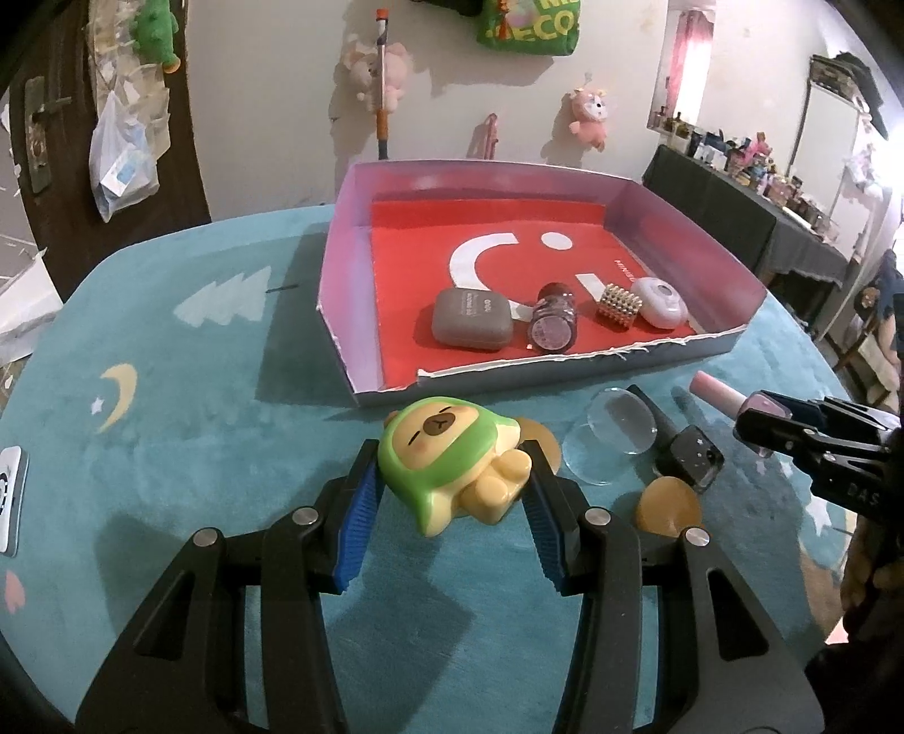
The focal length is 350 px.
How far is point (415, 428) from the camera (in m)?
0.101
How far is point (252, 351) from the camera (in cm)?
20.4
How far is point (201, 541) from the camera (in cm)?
5.8
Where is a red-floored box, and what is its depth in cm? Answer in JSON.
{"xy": [416, 227], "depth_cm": 31.8}
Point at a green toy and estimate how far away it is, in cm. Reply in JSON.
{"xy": [450, 459], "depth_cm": 9.2}
